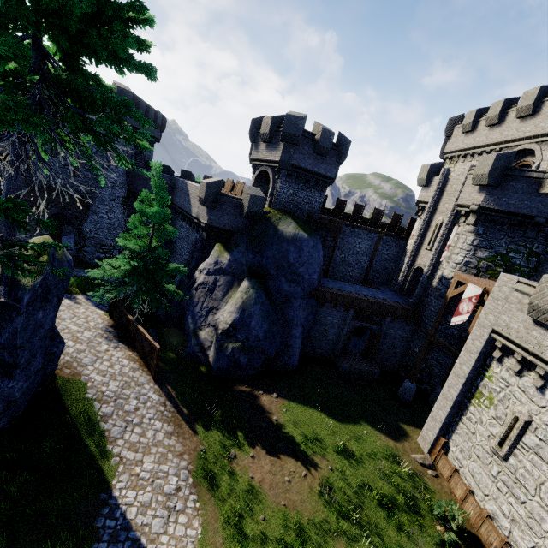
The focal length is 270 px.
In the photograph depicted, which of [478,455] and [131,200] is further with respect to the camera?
[131,200]

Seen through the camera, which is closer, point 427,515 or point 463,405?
point 427,515

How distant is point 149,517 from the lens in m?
9.80

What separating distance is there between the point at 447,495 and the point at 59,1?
2218cm

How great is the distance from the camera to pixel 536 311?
11164mm

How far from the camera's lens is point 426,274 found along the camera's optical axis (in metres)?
21.9

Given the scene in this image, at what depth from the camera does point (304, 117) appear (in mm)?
19297

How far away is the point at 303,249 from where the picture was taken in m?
20.5

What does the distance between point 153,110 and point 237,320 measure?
90.0 feet

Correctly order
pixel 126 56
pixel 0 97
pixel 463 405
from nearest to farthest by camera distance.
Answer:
pixel 0 97 → pixel 126 56 → pixel 463 405

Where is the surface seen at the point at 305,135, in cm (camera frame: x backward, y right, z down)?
(-2042, 233, -1031)

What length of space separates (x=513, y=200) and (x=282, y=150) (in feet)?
50.7

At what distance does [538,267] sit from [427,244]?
700 centimetres

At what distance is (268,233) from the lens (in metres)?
20.5

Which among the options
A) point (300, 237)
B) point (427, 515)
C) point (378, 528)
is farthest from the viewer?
point (300, 237)

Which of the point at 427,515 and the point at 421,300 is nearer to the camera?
the point at 427,515

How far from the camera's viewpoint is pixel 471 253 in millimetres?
19141

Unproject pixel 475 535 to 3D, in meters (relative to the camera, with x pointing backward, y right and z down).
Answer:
(-12.10, 8.91, 11.55)

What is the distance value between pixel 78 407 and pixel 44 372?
10.2ft

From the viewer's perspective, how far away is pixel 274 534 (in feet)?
33.6

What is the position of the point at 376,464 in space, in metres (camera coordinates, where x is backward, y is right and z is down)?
(-14.13, 5.28, 9.83)

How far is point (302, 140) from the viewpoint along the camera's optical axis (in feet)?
67.5

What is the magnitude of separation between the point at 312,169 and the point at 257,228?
6.71m
